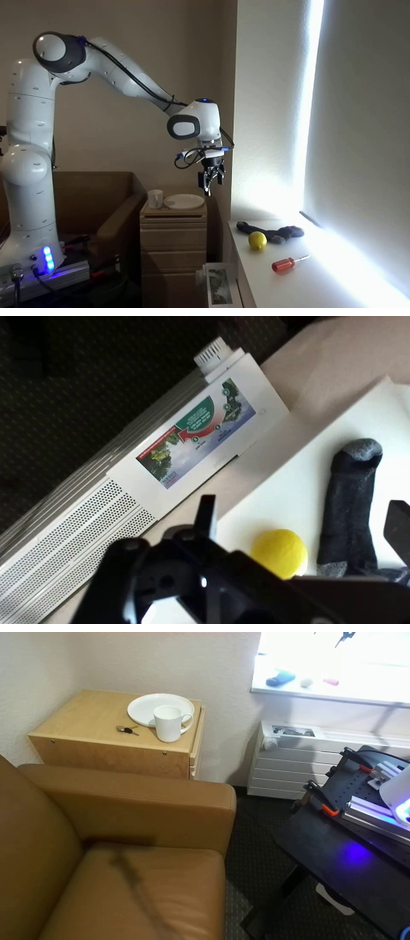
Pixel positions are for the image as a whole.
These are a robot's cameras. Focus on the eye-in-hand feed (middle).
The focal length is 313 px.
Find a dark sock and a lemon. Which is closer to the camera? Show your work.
Dark sock: pixel (349, 503), depth ~ 42.0 cm
Lemon: pixel (280, 552), depth ~ 37.3 cm
Comparison: 37.3 < 42.0
Answer: lemon
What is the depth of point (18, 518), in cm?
107.4
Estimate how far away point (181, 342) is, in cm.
105.3
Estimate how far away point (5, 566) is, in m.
0.507
